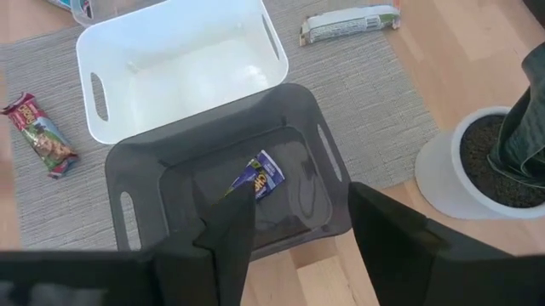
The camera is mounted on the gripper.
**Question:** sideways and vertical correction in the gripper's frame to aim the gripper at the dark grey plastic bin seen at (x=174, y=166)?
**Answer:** left by 11.7 centimetres / down by 6.5 centimetres

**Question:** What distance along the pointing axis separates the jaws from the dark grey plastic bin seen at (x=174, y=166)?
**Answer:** around 18.6 centimetres

